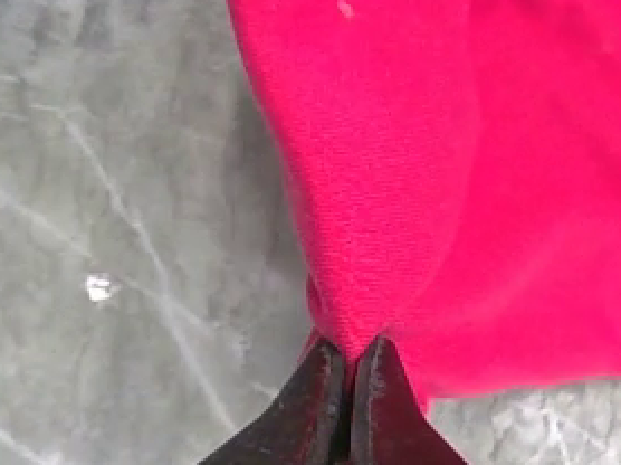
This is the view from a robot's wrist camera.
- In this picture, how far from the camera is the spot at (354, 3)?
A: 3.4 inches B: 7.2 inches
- B
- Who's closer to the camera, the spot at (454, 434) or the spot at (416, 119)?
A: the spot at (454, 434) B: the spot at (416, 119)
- B
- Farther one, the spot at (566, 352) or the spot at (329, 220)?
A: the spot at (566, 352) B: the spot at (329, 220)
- A
